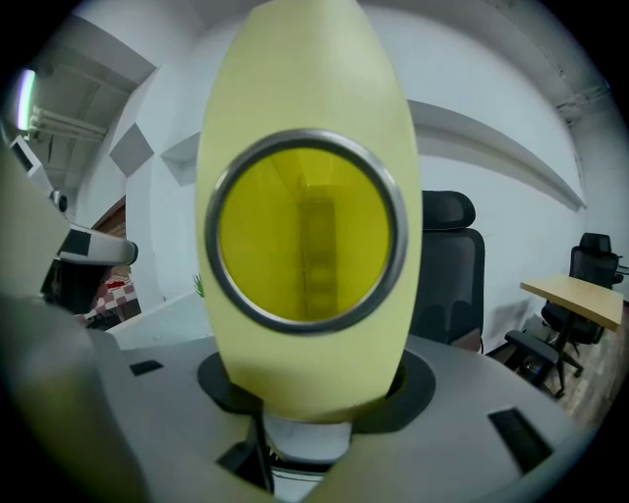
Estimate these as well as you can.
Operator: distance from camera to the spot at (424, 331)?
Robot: Somewhere near 407 mm.
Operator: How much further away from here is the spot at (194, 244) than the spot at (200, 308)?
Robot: Roughly 203 mm.
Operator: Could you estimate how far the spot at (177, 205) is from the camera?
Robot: The camera is 629 mm from the spot at (177, 205).
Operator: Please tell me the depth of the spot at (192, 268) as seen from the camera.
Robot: Somewhere near 687 mm.
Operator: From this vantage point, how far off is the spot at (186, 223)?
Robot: Roughly 661 mm from the viewpoint.
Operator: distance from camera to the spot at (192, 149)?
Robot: The depth is 541 mm.
